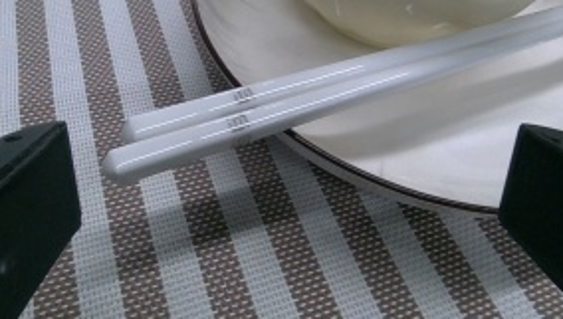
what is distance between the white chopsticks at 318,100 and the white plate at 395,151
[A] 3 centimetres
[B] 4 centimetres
[B] 4 centimetres
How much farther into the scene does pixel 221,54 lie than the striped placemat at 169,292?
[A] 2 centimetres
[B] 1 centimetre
[A] 2 centimetres
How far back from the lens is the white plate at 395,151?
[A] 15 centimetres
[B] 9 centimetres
[A] 15 centimetres
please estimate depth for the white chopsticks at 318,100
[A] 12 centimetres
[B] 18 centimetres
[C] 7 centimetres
[A] 12 centimetres
